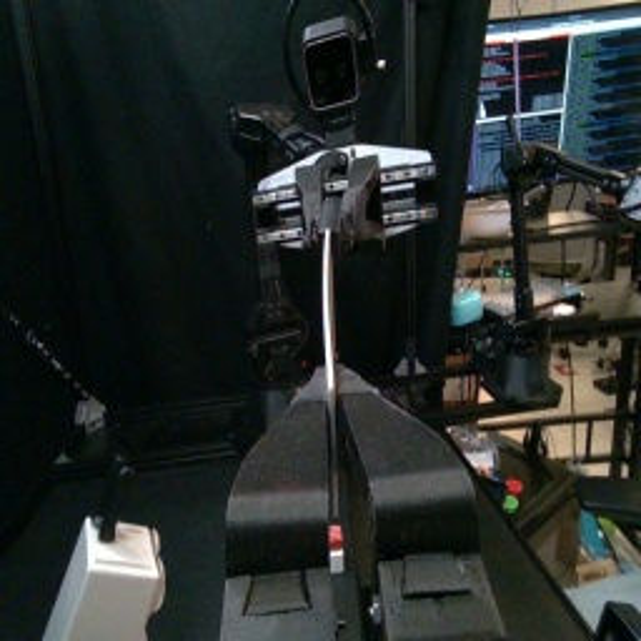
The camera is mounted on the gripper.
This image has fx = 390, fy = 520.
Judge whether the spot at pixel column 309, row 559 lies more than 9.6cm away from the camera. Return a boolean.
false
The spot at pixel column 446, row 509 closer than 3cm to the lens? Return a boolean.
false
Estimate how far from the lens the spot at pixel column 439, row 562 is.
7cm
